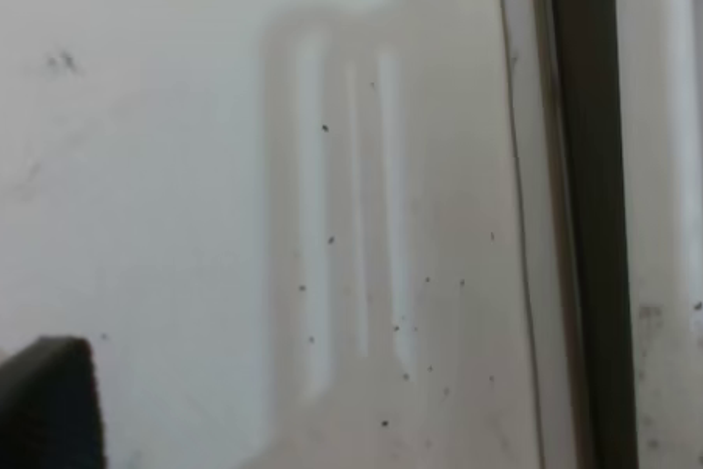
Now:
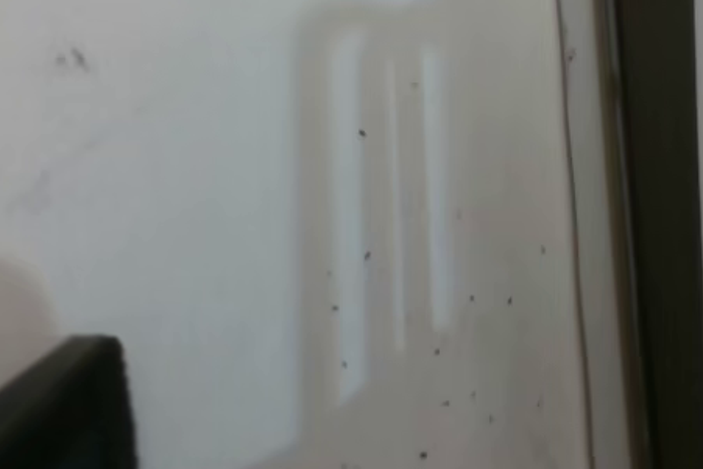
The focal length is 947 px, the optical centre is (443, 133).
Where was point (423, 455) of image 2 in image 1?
[385, 424]
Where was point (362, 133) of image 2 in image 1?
[325, 128]
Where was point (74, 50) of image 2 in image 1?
[63, 54]
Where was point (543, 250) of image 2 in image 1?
[493, 237]
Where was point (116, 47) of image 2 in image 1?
[98, 49]
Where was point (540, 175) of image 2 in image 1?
[489, 169]
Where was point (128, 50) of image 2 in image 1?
[110, 51]
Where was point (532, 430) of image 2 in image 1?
[486, 403]
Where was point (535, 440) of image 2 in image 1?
[489, 412]
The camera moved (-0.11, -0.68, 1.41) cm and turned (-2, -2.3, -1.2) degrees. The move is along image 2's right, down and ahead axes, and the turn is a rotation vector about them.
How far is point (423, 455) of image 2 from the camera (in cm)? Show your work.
In image 1: (385, 424)
Lens distortion: small
Corrected for the turn = (385, 424) rotated by (2, 2.3, 1.2) degrees = (418, 387)
Parallax in y = 387 - 455 = -68 px
Pixels from centre = 387 - 133 = 254 px
Depth = (focal length × move down - pixels from centre × move ahead) / parallax = (947 × (-0.68) - 254 × 1.41) / (-68) = (-643.96 - 358.14) / (-68) = -1002.1 / (-68) = 14.7 cm
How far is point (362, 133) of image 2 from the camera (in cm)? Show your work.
In image 1: (325, 128)
Lens distortion: small
Corrected for the turn = (325, 128) rotated by (2, 2.3, 1.2) degrees = (364, 93)
Parallax in y = 93 - 133 = -40 px
Pixels from centre = 93 - 133 = -40 px
Depth = (focal length × move down - pixels from centre × move ahead) / parallax = (947 × (-0.68) - (-40) × 1.41) / (-40) = (-643.96 - (-56.4)) / (-40) = -587.56 / (-40) = 14.7 cm
